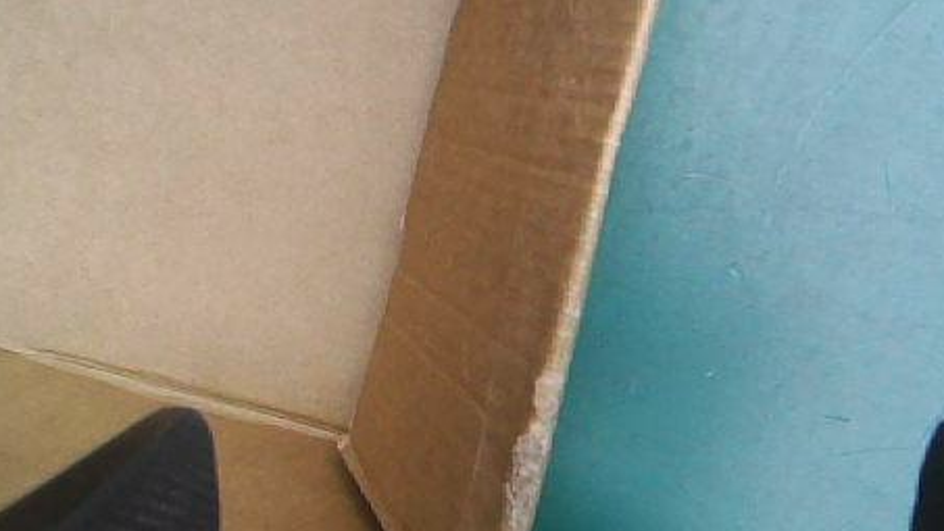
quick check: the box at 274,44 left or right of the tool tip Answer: Left
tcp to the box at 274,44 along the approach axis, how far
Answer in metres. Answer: About 0.180 metres
